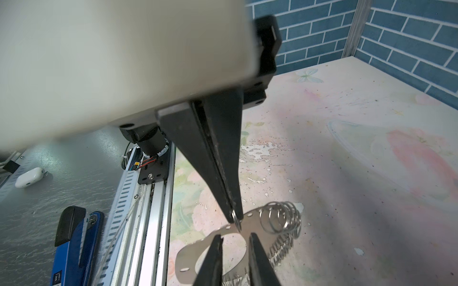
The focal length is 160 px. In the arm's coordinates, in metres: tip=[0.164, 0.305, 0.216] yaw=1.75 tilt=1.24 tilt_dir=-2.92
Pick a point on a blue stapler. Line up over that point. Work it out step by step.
Blue stapler: pixel (72, 267)
Where the gripper would land: below the image
Error right in the image ≈ -0.289 m
Error up in the image ≈ 0.023 m
Image right, in the arm's axes = (cos(yaw), sin(yaw)) = (cos(1.75), sin(1.75)) = (-0.178, 0.984)
Image up, in the arm's axes = (-sin(yaw), cos(yaw)) = (-0.984, -0.178)
Move = error right × image right + error up × image up = -0.289 × (-0.178, 0.984) + 0.023 × (-0.984, -0.178) = (0.029, -0.288) m
Target = tip + move = (0.164, 0.305) + (0.029, -0.288) = (0.193, 0.017) m
Distance to move = √(0.029² + (-0.288)²) = 0.289 m
Lined up to begin with (within 0.02 m)? 0.289 ≥ 0.02, so no
